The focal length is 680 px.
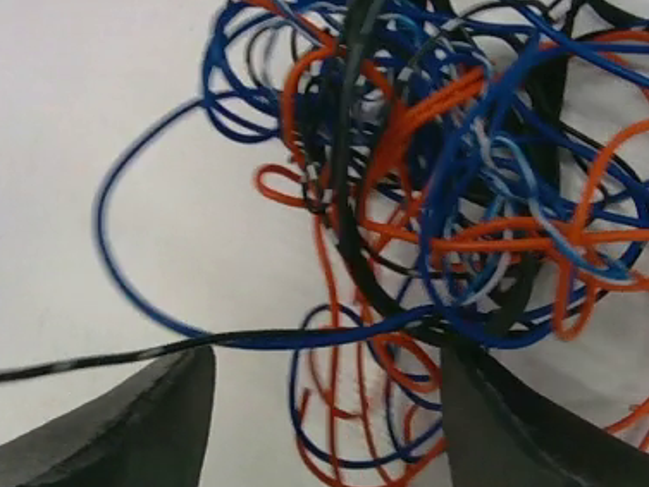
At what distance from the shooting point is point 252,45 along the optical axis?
0.20m

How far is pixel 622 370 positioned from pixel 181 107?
0.15 meters

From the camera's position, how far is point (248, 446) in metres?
0.20

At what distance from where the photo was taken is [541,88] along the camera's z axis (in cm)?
15.7

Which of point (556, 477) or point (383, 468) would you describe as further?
point (383, 468)

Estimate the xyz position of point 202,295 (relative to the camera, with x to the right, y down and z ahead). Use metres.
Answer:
(-0.038, 0.016, 0.215)

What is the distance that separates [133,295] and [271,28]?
97mm

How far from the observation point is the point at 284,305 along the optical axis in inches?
7.90

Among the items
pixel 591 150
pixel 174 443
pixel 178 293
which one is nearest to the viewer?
pixel 174 443

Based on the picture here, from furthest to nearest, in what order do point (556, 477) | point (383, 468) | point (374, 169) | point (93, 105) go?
point (93, 105), point (383, 468), point (374, 169), point (556, 477)

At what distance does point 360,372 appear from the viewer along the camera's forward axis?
187 mm

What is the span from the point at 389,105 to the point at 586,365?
8.0 centimetres

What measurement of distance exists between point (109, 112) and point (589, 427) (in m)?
0.20

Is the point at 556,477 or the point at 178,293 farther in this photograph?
the point at 178,293

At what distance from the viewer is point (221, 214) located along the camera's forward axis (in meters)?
0.21

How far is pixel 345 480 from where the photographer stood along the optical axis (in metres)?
0.19

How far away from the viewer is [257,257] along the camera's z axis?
0.21m

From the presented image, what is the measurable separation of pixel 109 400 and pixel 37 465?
2.6cm

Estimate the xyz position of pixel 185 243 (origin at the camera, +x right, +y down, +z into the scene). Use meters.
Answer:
(-0.044, 0.000, 0.219)

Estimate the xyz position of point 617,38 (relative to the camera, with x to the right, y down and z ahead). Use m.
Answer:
(0.068, -0.048, 0.156)

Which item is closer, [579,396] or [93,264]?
[579,396]

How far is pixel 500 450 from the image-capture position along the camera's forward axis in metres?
0.09

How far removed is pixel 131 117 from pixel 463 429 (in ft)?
0.53
